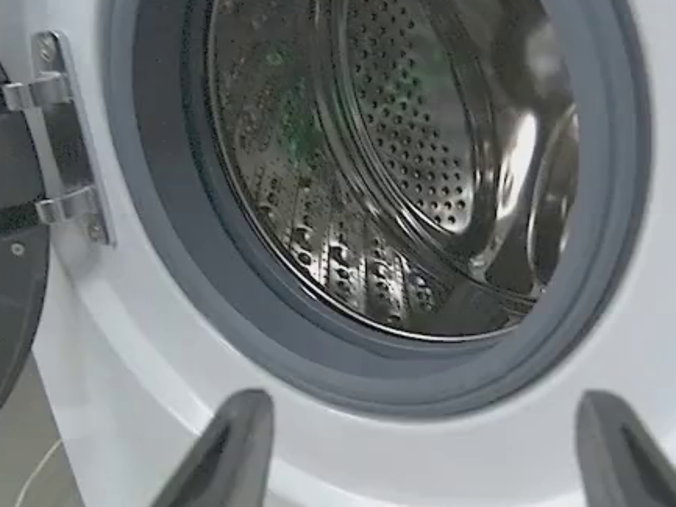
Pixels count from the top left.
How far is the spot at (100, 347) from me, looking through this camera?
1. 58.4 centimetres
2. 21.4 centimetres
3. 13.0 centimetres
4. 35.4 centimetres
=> 1
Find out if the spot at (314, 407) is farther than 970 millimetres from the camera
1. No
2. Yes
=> 1
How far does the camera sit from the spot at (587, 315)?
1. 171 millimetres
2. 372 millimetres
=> 2
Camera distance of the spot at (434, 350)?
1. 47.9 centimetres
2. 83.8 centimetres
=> 1
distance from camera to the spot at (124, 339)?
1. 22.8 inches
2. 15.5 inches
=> 1
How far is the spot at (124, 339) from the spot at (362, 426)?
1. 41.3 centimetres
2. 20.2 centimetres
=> 2
